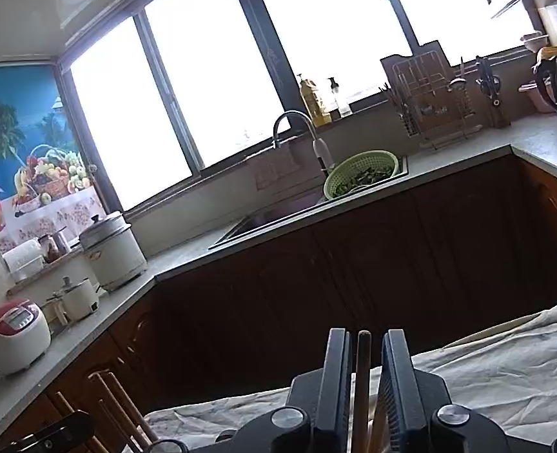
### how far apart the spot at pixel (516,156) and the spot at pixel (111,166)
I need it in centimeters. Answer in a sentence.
The segment joining the spot at pixel (516,156) and the spot at pixel (111,166) has a length of 228.3 cm.

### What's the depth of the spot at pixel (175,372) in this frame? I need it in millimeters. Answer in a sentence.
From where the picture was taken, the spot at pixel (175,372) is about 1498 mm away.

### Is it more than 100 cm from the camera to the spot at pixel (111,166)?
Yep.

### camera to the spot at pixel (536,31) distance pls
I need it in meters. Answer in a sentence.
The spot at pixel (536,31) appears at a camera distance of 1.410 m.

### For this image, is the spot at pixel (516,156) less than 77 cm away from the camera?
Nope.

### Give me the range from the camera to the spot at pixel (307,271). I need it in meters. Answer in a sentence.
From where the picture was taken, the spot at pixel (307,271) is about 1.385 m away.

